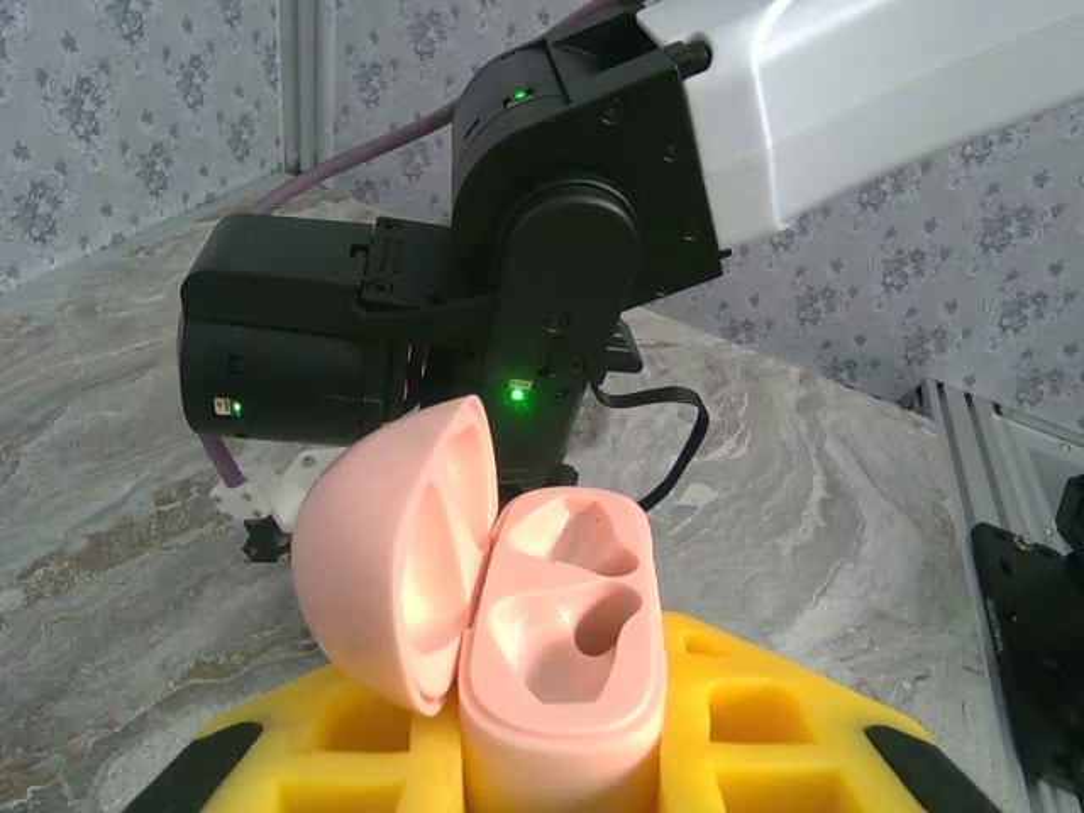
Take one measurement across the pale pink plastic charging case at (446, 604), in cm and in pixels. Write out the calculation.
True size: about 3.8 cm
Edges: (300, 604), (659, 604)
Size in pixels = 659 - 300 = 359 px
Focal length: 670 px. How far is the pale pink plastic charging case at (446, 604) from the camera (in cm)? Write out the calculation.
Depth = focal length * true size / size in pixels = 670 * 3.8 / 359 = 7.1 cm
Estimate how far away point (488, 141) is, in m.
0.159
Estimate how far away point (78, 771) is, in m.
0.271
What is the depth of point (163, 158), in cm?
59.8
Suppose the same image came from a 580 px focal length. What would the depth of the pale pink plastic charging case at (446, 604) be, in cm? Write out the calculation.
Depth = focal length * true size / size in pixels = 580 * 3.8 / 359 = 6.1 cm
